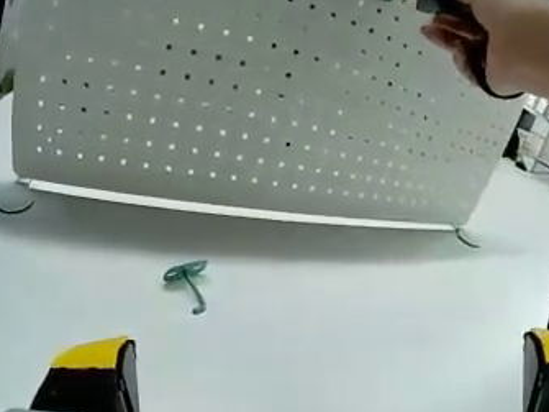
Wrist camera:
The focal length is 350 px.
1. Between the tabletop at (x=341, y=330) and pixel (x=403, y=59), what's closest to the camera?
Comparing the tabletop at (x=341, y=330) and pixel (x=403, y=59), the smaller distance from the camera belongs to the tabletop at (x=341, y=330).
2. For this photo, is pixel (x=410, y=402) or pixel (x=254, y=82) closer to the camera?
In this photo, of pixel (x=410, y=402) and pixel (x=254, y=82), the one closer to the camera is pixel (x=410, y=402).
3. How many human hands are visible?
There is one human hand visible.
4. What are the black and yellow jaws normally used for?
gripping objects
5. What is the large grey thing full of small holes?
a perforated panel
